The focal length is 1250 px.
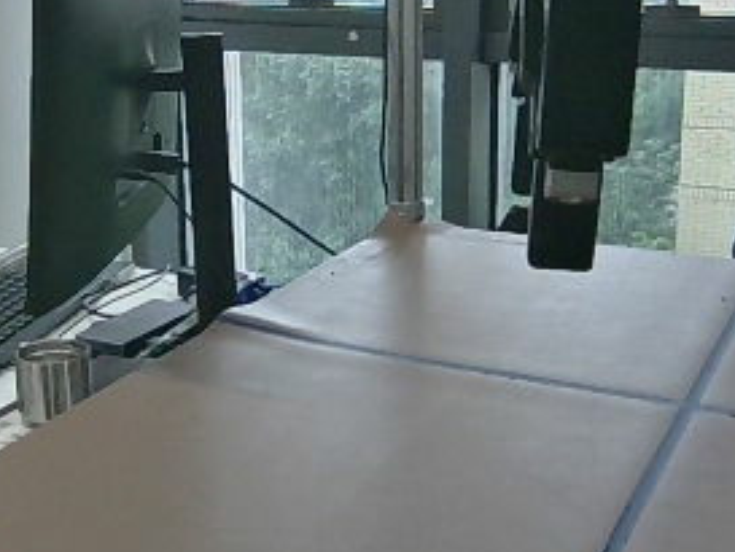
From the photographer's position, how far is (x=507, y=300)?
3.851 feet

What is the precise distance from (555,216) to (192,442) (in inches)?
19.12

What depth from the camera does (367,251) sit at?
134.2cm

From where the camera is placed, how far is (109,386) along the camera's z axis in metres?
1.042

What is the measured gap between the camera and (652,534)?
0.744m

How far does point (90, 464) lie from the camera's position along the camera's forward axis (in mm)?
832

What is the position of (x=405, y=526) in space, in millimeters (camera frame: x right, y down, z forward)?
(22, 147, 752)

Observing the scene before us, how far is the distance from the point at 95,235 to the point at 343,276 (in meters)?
0.254

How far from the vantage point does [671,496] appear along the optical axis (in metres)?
0.789

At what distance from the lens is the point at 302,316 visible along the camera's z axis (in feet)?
3.708

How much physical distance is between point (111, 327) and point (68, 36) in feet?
1.336

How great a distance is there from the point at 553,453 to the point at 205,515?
238mm

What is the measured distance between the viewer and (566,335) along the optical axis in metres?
1.082

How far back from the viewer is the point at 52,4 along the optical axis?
3.232 feet

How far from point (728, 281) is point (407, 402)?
443mm

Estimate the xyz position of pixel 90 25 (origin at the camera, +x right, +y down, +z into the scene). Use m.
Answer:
(-0.241, -0.218, 1.069)

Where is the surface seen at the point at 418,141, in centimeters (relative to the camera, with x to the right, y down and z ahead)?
(5.8, -15.4, 142.6)

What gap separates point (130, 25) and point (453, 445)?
1.815 ft
